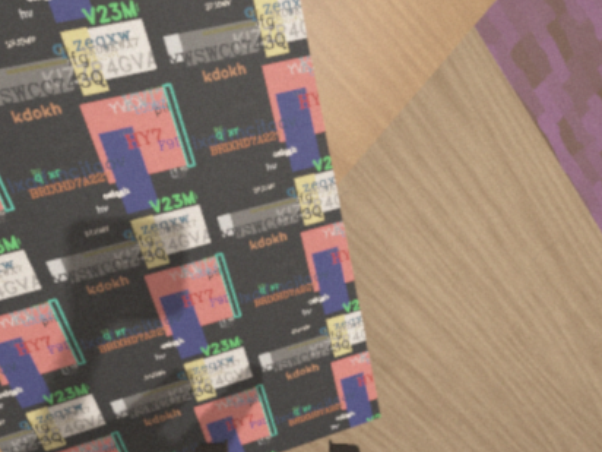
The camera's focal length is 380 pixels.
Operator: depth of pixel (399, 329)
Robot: 8.1 inches
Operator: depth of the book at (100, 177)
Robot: 5.6 inches
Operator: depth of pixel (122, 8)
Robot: 5.3 inches
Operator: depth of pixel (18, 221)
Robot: 5.5 inches
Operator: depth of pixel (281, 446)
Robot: 7.2 inches
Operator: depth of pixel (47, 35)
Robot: 5.1 inches
